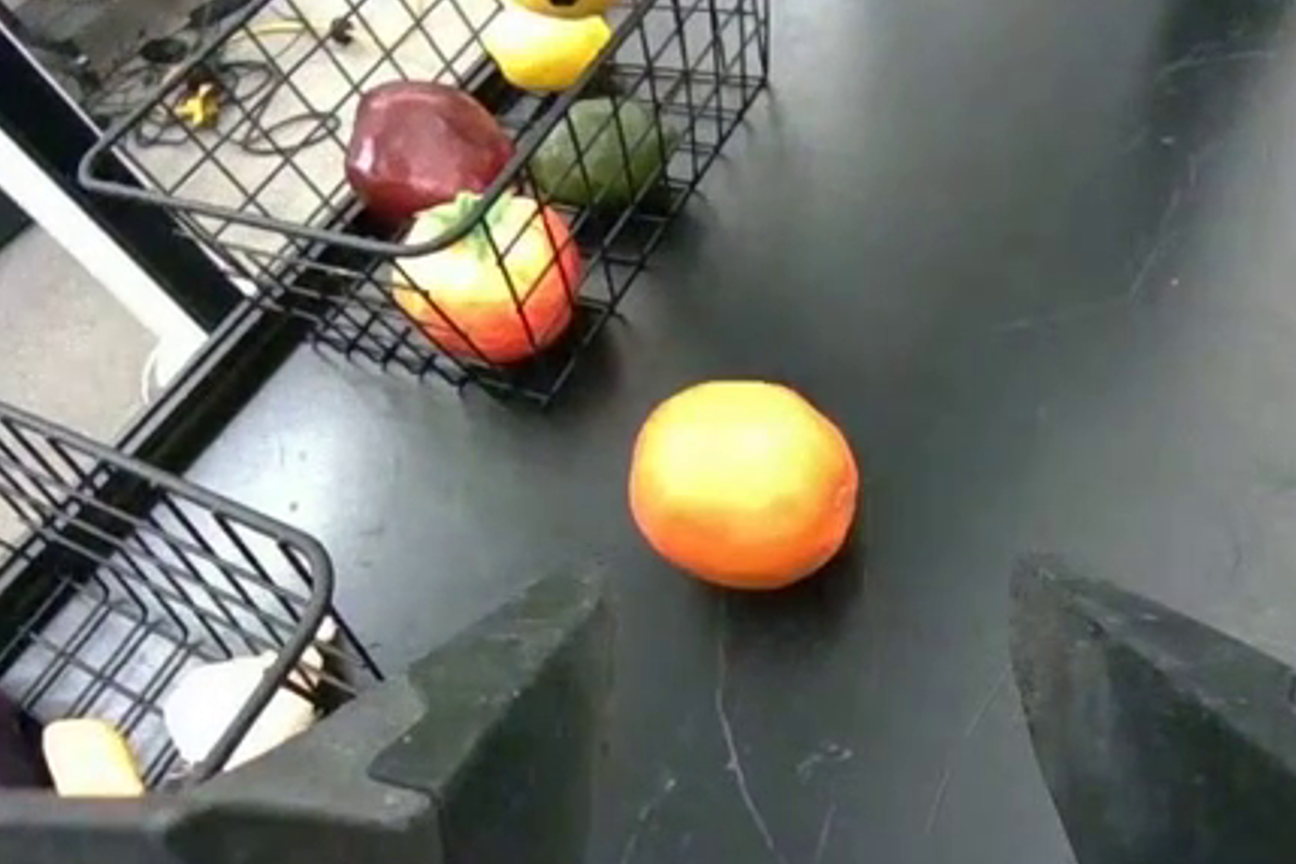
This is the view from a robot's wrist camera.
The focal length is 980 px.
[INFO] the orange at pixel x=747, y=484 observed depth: 30.8 centimetres
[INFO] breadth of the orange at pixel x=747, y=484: 7.6 centimetres
